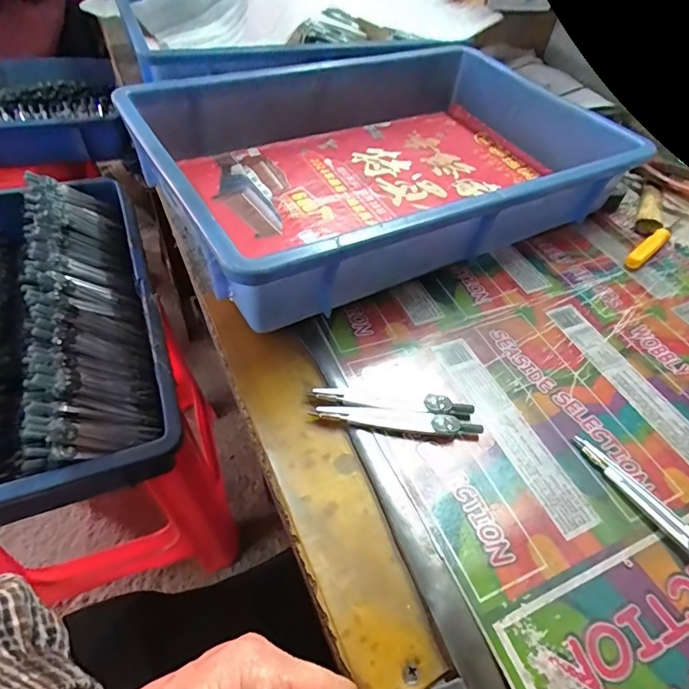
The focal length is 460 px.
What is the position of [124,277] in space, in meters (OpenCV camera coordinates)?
(-0.255, -0.077, 0.537)

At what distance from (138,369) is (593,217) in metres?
0.51

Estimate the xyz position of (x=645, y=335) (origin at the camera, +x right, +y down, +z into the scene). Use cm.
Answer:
(25.0, -0.7, 38.3)

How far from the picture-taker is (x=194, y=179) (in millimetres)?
450

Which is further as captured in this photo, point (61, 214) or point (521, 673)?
point (61, 214)

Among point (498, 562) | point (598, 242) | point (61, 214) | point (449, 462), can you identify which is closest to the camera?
point (498, 562)

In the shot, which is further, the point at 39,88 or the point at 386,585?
the point at 39,88

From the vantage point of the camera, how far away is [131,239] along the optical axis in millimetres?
554

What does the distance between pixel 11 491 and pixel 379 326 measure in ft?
1.01

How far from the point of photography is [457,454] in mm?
302

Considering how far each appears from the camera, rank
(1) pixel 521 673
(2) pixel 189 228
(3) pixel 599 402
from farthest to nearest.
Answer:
(2) pixel 189 228 → (3) pixel 599 402 → (1) pixel 521 673

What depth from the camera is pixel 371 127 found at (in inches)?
22.24

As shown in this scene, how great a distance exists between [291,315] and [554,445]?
0.20 metres

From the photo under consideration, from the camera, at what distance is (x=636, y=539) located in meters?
0.27

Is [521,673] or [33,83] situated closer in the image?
[521,673]

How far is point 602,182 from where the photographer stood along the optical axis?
0.42 meters

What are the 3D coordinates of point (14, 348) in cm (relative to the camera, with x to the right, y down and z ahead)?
(-33.7, 0.4, 47.2)

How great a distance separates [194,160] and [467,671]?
483 mm

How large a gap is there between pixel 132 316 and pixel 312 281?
0.30 metres

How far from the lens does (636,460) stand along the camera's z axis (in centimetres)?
30.7

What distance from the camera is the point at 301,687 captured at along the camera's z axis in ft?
0.58

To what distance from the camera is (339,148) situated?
0.52 m

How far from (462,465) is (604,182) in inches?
12.25
